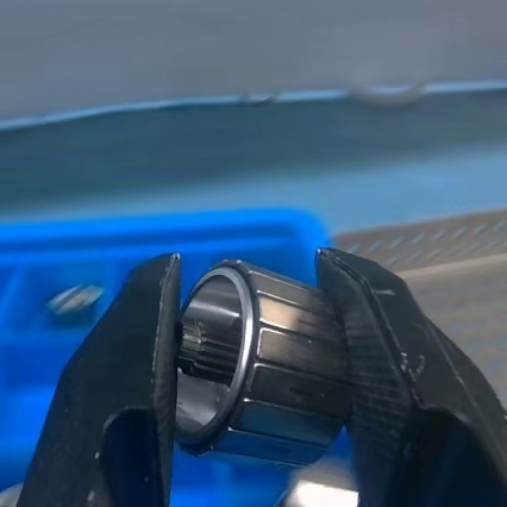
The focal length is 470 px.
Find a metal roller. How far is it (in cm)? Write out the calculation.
Pixel: (262, 387)
Edges: (259, 459), (270, 272)
Apparent size = √((270 - 259)² + (459 - 272)²) = 187 px
True size ≈ 3.2 cm
Depth = focal length × true size / apparent size = 470 × 3.2 / 187 = 8.0 cm
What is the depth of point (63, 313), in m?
0.239
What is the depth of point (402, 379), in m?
0.060
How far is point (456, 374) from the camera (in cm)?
6.1
